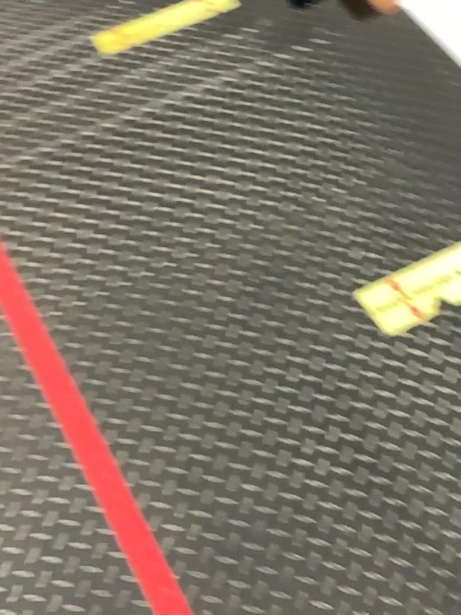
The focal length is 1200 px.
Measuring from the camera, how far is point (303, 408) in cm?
195

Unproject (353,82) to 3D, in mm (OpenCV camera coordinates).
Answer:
(248, -453, 2399)

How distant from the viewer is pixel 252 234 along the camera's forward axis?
2.18 meters

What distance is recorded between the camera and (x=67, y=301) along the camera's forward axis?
2.11 metres

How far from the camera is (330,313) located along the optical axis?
2.06 meters

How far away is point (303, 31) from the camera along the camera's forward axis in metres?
2.81

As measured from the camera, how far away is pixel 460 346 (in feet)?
6.57

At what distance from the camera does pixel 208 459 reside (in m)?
1.90

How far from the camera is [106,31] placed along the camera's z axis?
11.0 ft

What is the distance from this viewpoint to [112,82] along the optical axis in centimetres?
275
